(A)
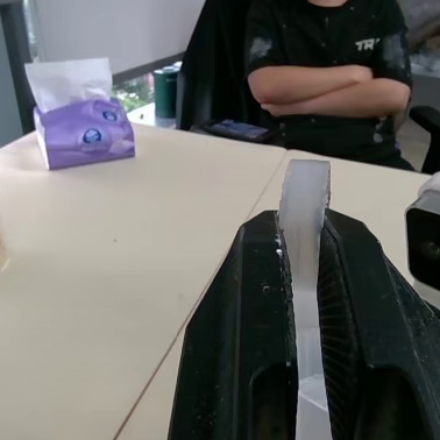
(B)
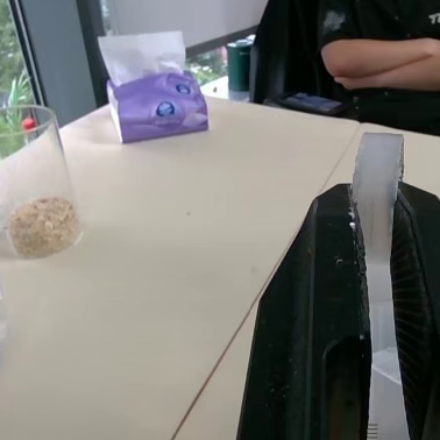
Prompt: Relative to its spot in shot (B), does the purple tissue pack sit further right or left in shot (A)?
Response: Left

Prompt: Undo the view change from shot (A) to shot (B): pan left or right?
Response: Right

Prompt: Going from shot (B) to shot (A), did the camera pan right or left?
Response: Right

